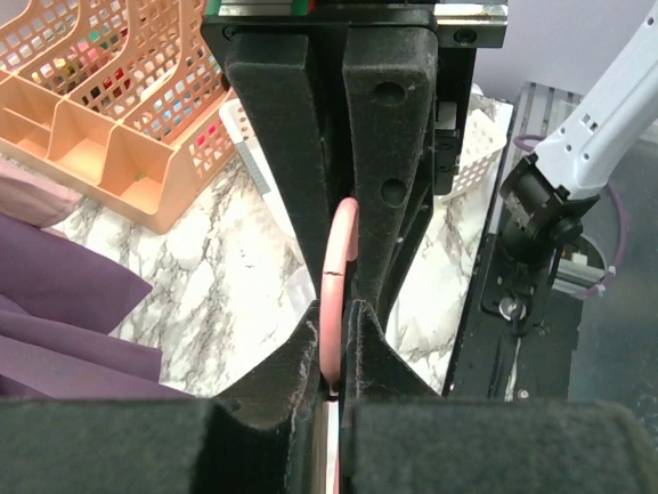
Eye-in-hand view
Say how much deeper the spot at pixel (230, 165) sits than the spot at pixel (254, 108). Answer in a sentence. The spot at pixel (230, 165) is 20.7 in farther back.
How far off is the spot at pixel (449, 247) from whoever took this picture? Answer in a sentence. The depth is 23.5 in.
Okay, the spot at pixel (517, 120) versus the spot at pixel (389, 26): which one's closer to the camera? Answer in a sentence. I'd say the spot at pixel (389, 26).
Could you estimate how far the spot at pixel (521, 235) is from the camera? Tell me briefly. Roughly 21.2 in from the viewpoint.
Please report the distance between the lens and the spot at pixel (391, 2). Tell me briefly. 5.0 in.
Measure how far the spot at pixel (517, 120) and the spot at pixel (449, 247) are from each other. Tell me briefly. Roughly 10.1 in in a straight line.
